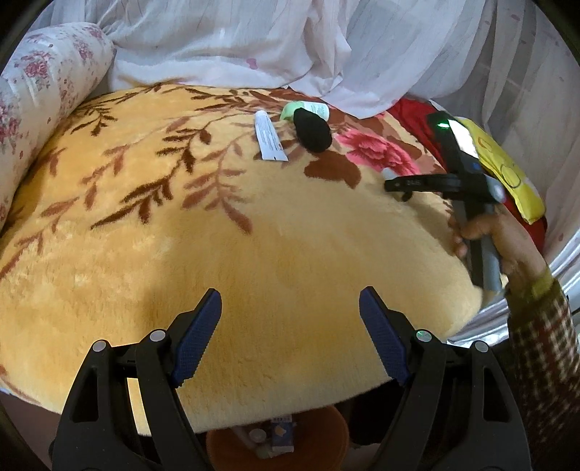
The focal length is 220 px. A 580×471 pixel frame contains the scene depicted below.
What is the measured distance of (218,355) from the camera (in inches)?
4.63

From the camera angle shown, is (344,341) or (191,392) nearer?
(191,392)

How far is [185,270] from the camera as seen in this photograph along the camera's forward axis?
151 mm

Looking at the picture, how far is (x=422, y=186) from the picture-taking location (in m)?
0.217

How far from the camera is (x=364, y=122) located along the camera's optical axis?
501 mm

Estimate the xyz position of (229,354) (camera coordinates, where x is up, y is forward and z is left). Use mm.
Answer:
(-73, 120, 38)

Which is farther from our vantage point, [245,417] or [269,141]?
[269,141]

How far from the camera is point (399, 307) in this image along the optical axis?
165mm

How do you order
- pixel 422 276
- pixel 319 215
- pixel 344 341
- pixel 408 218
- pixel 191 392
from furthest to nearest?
pixel 408 218
pixel 319 215
pixel 422 276
pixel 344 341
pixel 191 392

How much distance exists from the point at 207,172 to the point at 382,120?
1.728 feet

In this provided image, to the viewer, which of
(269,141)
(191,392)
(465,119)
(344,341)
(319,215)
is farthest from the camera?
(465,119)

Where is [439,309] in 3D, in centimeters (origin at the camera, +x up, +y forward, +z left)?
(-7.3, 17.4, -14.4)

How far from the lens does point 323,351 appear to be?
0.439ft

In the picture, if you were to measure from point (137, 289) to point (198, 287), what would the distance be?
48 millimetres

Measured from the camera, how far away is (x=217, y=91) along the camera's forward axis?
408 millimetres

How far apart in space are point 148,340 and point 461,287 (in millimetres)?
279

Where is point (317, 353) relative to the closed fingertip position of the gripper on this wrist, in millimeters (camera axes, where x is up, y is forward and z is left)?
(-43, 2, -17)

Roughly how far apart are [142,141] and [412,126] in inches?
26.91

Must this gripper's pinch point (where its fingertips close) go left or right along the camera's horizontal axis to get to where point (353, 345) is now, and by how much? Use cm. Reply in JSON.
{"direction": "right", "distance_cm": 4.4}

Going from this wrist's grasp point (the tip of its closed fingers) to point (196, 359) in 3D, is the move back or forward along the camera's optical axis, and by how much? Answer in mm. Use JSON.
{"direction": "back", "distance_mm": 54}

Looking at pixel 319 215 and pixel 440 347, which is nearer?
pixel 440 347

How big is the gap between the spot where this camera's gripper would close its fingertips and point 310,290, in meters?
0.032

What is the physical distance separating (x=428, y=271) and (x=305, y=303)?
143 mm

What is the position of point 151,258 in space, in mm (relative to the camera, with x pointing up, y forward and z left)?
(-19, 149, 110)

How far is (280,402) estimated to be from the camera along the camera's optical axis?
0.117 m

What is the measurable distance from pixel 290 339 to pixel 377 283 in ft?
0.295

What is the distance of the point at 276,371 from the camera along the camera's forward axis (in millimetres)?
121
